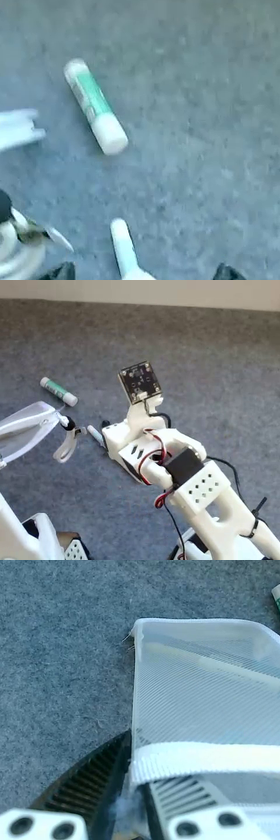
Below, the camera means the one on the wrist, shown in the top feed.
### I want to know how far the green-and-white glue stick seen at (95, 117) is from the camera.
Estimated at 298 millimeters.

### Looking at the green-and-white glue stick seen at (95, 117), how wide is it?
My estimate is 19 millimeters.

